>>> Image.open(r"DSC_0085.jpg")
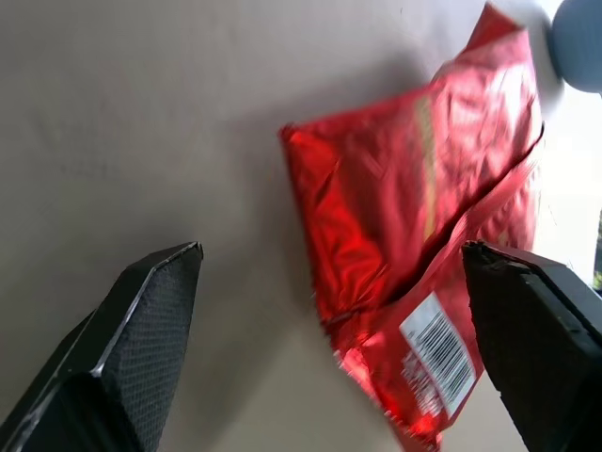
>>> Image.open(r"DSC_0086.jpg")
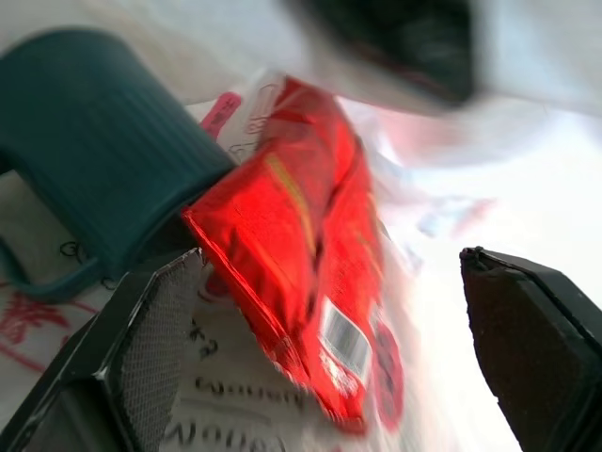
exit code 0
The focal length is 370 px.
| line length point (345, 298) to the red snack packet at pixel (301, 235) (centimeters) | 3 |
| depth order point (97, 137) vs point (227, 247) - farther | point (97, 137) |
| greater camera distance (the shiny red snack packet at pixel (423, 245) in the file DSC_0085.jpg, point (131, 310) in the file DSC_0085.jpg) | shiny red snack packet at pixel (423, 245) in the file DSC_0085.jpg |
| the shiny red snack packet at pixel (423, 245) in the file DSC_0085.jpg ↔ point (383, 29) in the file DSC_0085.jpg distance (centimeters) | 10 |
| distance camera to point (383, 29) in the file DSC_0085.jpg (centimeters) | 17 |
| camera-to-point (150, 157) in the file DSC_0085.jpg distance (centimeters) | 10 |
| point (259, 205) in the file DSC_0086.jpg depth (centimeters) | 10 |
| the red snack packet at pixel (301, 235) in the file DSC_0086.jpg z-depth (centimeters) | 11 |
